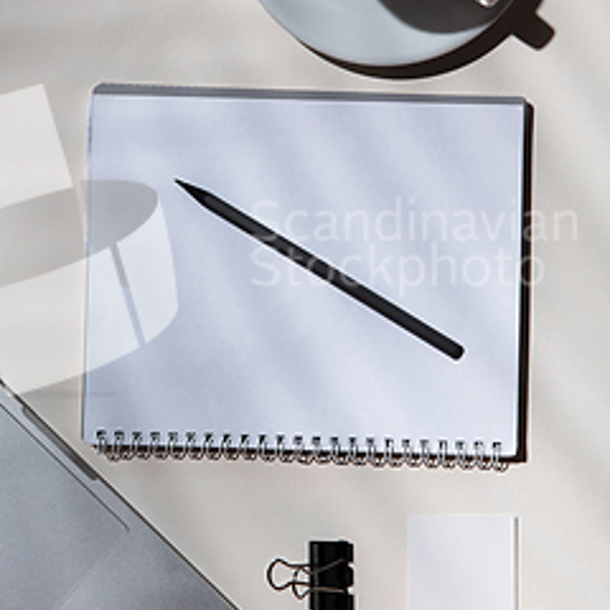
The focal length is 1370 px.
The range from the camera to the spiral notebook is 65.9 centimeters.
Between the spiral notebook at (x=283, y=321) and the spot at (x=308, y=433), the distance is 5.5 centimeters.
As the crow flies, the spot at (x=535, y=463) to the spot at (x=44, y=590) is 24.2 centimeters.
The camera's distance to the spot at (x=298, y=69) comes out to 66.3 centimeters.
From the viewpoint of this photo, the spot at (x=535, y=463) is 65.7 centimeters away.
